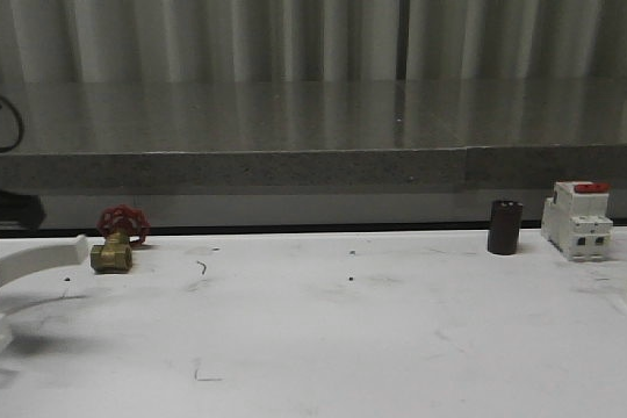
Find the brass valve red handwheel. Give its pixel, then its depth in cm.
(123, 226), 59.9 cm
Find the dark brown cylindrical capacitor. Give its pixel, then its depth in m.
(504, 217), 0.573 m
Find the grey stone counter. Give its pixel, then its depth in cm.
(324, 152), 62.3 cm
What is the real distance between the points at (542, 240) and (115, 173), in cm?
47.2
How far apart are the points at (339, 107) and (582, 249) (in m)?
0.78
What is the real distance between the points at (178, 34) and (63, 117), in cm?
33.0
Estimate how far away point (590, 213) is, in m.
0.57
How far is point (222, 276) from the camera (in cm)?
56.0
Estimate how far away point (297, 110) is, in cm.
123.7
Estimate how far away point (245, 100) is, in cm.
122.2
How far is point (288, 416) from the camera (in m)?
0.37
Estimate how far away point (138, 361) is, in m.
0.43
